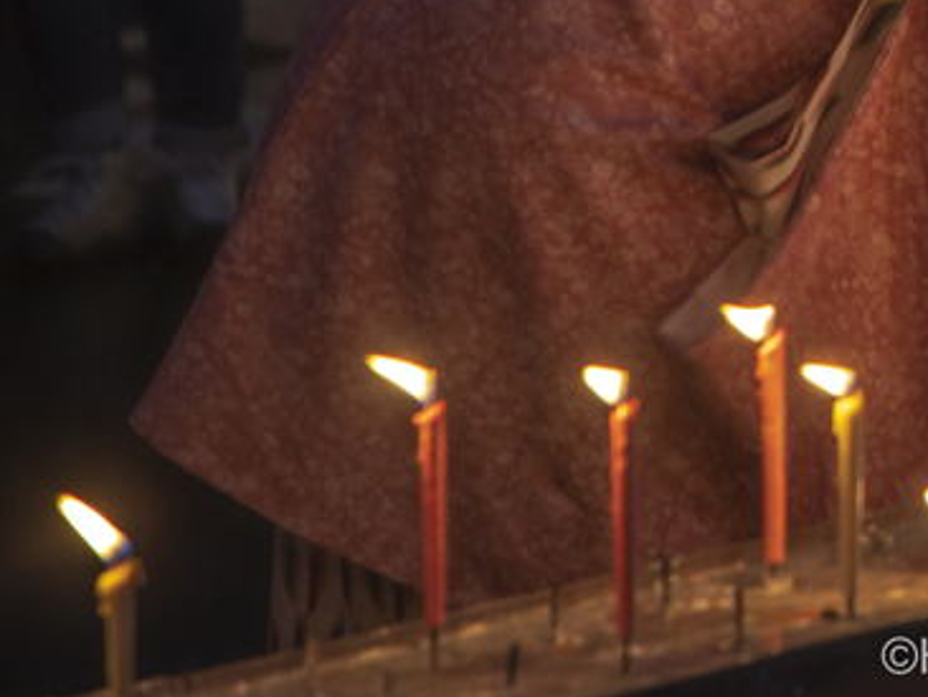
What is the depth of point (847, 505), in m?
7.770
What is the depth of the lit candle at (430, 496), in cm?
772.7
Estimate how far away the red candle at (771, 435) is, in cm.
779.3
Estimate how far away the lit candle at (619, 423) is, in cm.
772.0
